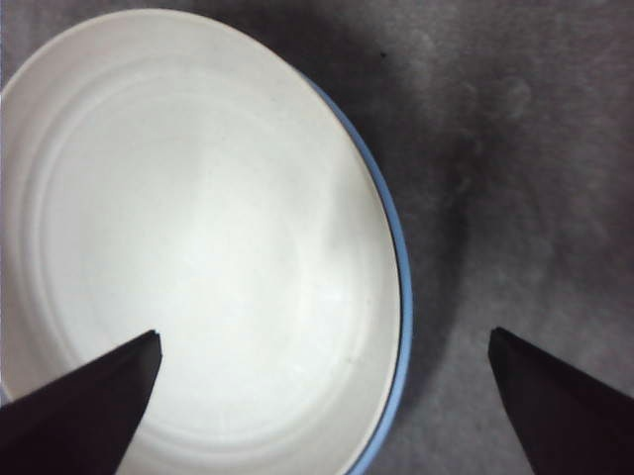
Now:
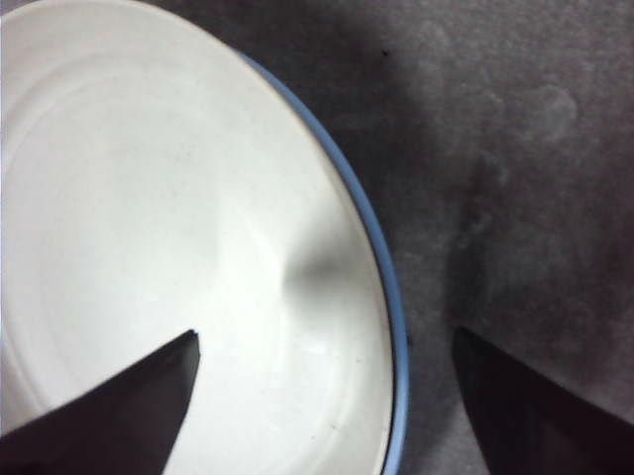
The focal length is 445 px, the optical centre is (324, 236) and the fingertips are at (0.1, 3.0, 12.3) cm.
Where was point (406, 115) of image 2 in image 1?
[401, 103]
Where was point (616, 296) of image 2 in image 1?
[568, 234]
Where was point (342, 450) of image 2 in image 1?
[357, 379]
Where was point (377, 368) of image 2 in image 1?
[386, 305]
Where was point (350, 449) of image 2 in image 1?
[363, 377]
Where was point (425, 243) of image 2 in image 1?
[419, 205]
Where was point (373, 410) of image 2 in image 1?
[383, 340]
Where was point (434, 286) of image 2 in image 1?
[428, 239]
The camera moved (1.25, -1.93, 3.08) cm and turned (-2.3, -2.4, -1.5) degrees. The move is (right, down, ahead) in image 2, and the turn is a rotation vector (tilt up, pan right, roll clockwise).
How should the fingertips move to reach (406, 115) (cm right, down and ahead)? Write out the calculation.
In image 1: (401, 103)
Lens distortion: small
Corrected for the turn = (401, 103) rotated by (2.3, 2.4, 1.5) degrees = (425, 84)
Disparity in y = 84 − 115 = -31 px
Pixels from centre = 84 − 236 = -152 px
Depth = (focal length × move down − pixels from centre × move ahead) ÷ disparity = (445 × (-1.93) − (-152) × 3.08) ÷ (-31) = (-858.85 − (-468.16)) ÷ (-31) = -390.69 ÷ (-31) = 12.6 cm
Right of the camera = (x − centre x) × depth ÷ focal length = (406 − 324) × 12.6 ÷ 445 = 2.3 cm
Down from the camera = (y − centre y) × depth ÷ focal length = (115 − 236) × 12.6 ÷ 445 = -3.4 cm
Offset = (right, down, depth) − fingertips = (2.3, -3.4, 12.6) − (0.1, 3.0, 12.3) = (2.2, -6.4, 0.3) cm
Would closing now pinch that exact spot? no
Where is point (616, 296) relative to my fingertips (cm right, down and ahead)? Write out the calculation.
In image 1: (568, 234)
Lens distortion: small
Corrected for the turn = (568, 234) rotated by (2.3, 2.4, 1.5) degrees = (593, 223)
Disparity in y = 223 − 296 = -73 px
Pixels from centre = 223 − 236 = -13 px
Depth = (focal length × move down − pixels from centre × move ahead) ÷ disparity = (445 × (-1.93) − (-13) × 3.08) ÷ (-73) = (-858.85 − (-40.04)) ÷ (-73) = -818.81 ÷ (-73) = 11.2 cm
Right of the camera = (x − centre x) × depth ÷ focal length = (616 − 324) × 11.2 ÷ 445 = 7.3 cm
Down from the camera = (y − centre y) × depth ÷ focal length = (296 − 236) × 11.2 ÷ 445 = 1.5 cm
Offset = (right, down, depth) − fingertips = (7.3, 1.5, 11.2) − (0.1, 3.0, 12.3) = (7.2, -1.5, -1.1) cm
Would closing now pinch that exact spot? no
